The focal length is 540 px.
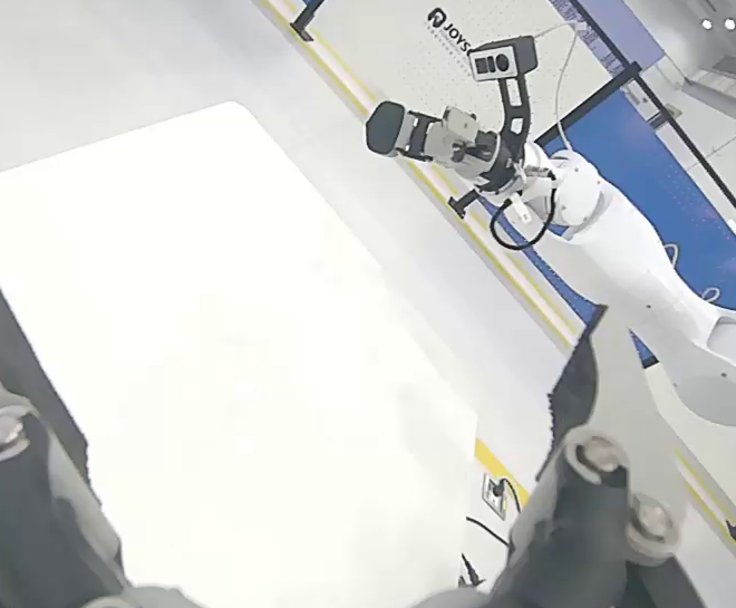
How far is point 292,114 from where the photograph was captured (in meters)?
2.422

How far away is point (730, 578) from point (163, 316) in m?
3.832

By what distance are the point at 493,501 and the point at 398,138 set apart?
1575mm

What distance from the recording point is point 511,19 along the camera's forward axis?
2768 mm

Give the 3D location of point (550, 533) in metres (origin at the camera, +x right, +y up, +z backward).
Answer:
(0.025, -0.032, -0.078)

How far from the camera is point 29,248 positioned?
0.390m

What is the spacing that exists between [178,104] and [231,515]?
1.699 m

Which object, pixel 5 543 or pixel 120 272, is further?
pixel 120 272

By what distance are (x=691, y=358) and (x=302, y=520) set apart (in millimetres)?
488

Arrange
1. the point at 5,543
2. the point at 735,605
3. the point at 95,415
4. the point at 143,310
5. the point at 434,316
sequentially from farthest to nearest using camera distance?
the point at 735,605 → the point at 434,316 → the point at 143,310 → the point at 95,415 → the point at 5,543

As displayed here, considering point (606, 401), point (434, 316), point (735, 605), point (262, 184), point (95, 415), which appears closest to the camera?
point (606, 401)

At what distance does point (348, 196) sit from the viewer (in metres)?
2.354

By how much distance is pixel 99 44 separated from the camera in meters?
1.620

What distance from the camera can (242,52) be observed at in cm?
237.4

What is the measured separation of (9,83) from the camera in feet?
4.101

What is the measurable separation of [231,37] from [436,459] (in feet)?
7.656

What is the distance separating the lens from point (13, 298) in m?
0.358

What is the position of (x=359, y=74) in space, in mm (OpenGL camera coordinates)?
(-48, 1375, -3150)

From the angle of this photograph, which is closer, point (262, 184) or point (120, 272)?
point (120, 272)

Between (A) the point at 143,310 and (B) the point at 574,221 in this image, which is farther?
(B) the point at 574,221

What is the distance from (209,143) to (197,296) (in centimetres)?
25.2

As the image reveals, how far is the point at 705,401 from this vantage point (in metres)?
0.668

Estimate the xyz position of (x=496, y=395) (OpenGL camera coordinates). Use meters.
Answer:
(0.543, -0.387, -2.345)
